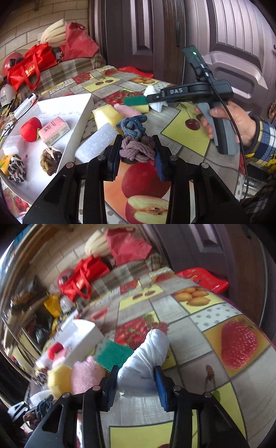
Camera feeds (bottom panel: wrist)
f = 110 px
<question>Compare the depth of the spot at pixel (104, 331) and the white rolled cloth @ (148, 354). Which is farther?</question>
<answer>The spot at pixel (104, 331) lies farther out.</answer>
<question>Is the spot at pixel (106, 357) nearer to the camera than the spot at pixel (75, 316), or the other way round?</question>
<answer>The spot at pixel (106, 357), by the look of it.</answer>
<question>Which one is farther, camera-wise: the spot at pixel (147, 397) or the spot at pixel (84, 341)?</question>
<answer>I think the spot at pixel (84, 341).</answer>
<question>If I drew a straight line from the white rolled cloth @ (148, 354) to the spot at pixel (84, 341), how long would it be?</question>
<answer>~17.0 centimetres</answer>
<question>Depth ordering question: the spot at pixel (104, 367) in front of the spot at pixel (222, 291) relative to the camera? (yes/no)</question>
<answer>Yes</answer>
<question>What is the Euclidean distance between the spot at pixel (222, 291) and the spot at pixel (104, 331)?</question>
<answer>Approximately 54.2 centimetres.</answer>
